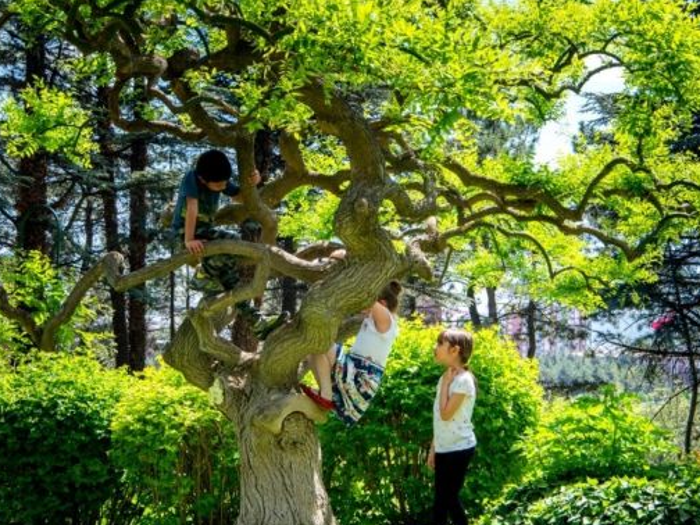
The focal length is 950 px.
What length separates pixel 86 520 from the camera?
9.67m

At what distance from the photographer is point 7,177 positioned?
55.6ft

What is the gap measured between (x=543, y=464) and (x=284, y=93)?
11.9 feet

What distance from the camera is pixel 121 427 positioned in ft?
29.4

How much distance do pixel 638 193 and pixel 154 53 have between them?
15.6 feet

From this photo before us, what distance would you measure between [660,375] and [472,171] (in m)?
16.6

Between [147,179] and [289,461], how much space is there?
1251 cm

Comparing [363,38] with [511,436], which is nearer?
[363,38]

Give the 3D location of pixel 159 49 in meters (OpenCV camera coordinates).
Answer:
(-1.80, -2.01, 8.98)

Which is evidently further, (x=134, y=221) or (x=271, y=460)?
(x=134, y=221)

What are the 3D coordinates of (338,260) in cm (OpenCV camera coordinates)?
(-9, -2, 724)

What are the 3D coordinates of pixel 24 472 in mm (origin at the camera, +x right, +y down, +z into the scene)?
(-3183, 2058, 9412)

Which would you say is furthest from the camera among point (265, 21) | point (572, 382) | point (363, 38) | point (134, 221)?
point (572, 382)

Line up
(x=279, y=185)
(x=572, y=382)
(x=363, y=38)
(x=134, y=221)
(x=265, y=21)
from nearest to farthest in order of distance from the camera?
1. (x=363, y=38)
2. (x=265, y=21)
3. (x=279, y=185)
4. (x=134, y=221)
5. (x=572, y=382)

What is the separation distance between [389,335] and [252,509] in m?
1.71

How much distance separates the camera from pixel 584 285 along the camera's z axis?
1135 cm

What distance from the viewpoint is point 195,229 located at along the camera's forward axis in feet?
21.8

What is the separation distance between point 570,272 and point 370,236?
5453mm

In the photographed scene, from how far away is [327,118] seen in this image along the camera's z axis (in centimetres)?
714

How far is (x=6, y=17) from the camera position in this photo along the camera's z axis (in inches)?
302

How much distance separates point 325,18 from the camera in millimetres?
5465

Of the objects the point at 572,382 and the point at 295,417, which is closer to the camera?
the point at 295,417

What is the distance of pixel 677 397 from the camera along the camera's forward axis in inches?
1154
